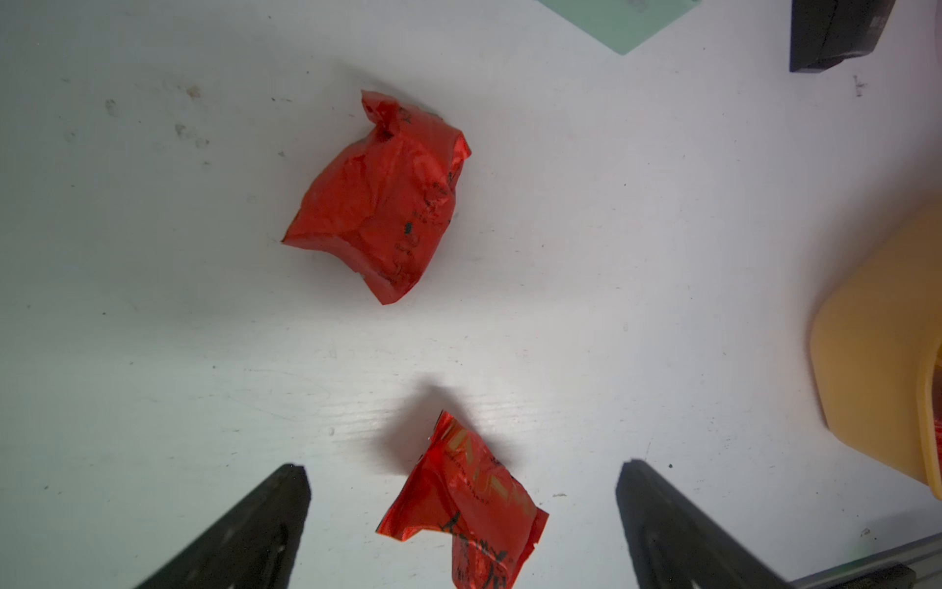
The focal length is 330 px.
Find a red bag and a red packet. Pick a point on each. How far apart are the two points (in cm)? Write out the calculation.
Red bag: at (378, 205), depth ≈ 12.7 cm
Red packet: at (462, 495), depth ≈ 14.3 cm
Difference in the image plane ≈ 11.9 cm
Depth difference = 14.3 - 12.7 = 1.6 cm
Distance = √(difference in the image plane² + depth difference²) = √(11.9² + 1.6²) = 12.0 cm
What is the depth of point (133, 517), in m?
0.142
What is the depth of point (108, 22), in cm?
12.0
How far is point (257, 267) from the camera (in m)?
0.144
